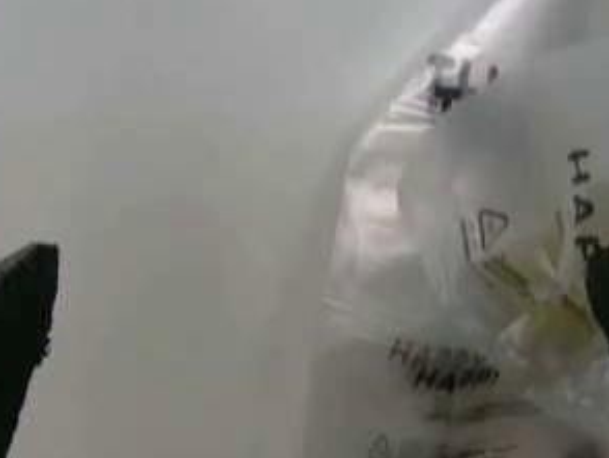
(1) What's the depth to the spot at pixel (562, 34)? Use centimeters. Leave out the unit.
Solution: 44.7
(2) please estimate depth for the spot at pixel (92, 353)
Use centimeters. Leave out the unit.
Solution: 49.6
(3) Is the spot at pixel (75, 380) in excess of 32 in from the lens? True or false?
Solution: false
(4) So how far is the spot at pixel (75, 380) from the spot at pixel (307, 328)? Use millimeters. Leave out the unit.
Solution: 179
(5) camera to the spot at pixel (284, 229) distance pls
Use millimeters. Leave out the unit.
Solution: 486
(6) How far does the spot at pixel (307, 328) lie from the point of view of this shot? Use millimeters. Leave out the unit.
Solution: 499
